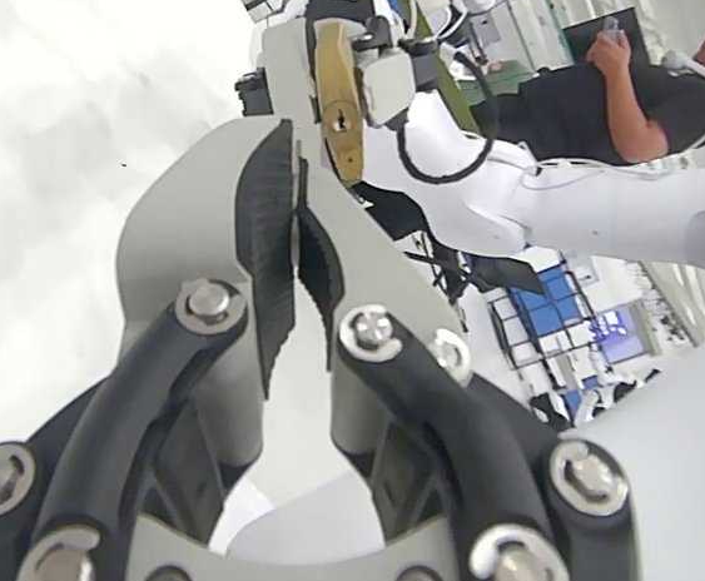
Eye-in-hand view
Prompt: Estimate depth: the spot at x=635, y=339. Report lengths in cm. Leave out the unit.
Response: 530.5

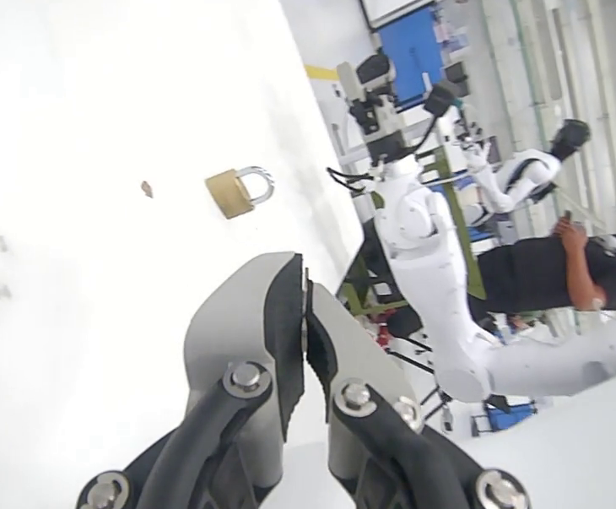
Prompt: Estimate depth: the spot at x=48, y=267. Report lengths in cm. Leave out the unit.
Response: 23.3

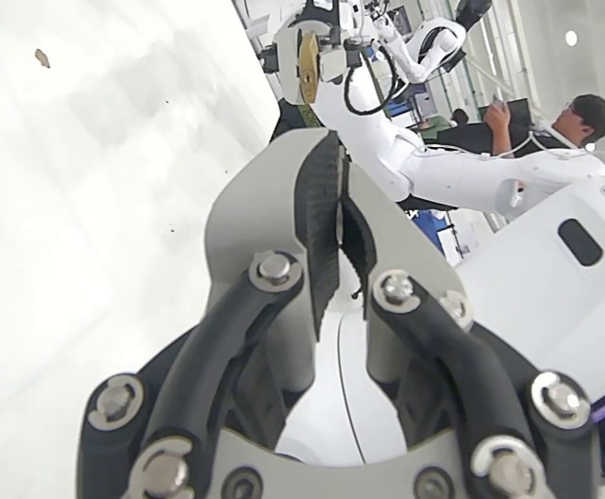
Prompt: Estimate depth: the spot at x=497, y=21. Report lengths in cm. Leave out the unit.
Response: 499.2

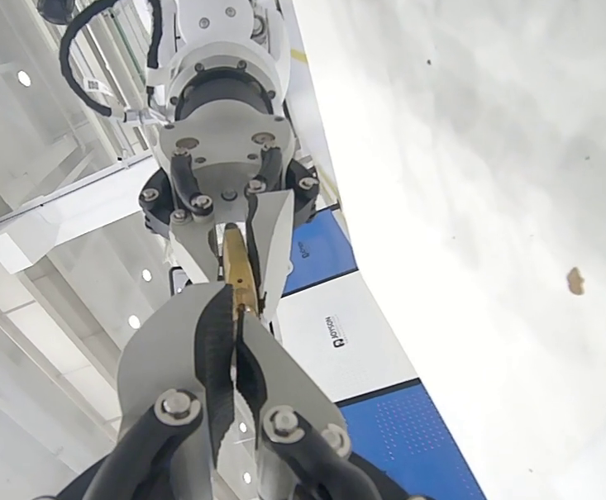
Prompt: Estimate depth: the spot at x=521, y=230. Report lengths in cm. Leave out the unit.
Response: 23.0

